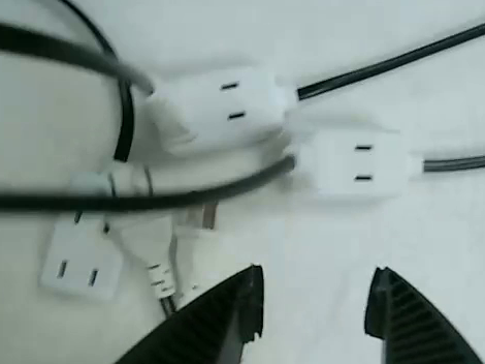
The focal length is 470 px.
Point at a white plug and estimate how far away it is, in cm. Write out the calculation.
Pixel: (221, 110)
Endpoints: (154, 121), (297, 97)
Size in pixels = sqrt((297 - 154)^2 + (121 - 97)^2) = 145 px
Physical size: about 5.9 cm
Distance = focal length * physical size / size in pixels = 470 * 5.9 / 145 = 19.1 cm
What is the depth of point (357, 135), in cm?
19.3
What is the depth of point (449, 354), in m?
0.096
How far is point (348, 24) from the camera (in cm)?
19.9
